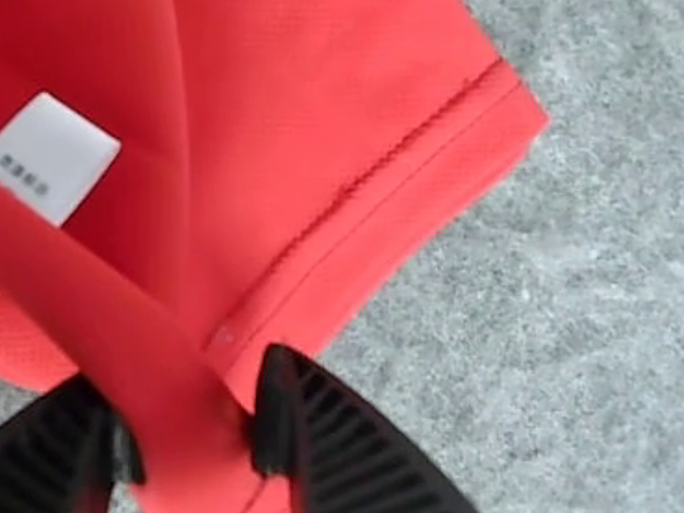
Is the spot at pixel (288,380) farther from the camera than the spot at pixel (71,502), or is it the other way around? The spot at pixel (288,380)
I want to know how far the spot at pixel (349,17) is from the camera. 18.0 cm
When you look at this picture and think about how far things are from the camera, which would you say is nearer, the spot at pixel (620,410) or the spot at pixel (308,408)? The spot at pixel (308,408)
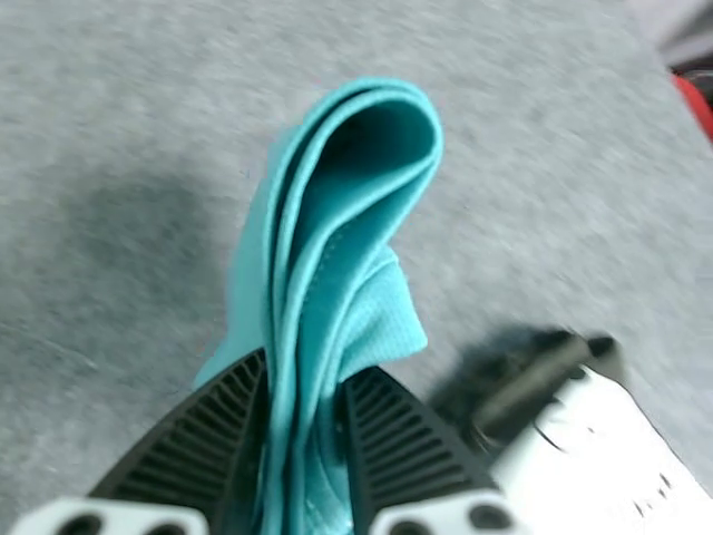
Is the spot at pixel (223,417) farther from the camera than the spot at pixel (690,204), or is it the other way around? The spot at pixel (690,204)
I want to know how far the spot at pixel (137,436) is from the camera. 29.4 cm
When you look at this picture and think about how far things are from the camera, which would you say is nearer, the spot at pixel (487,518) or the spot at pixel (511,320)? The spot at pixel (487,518)
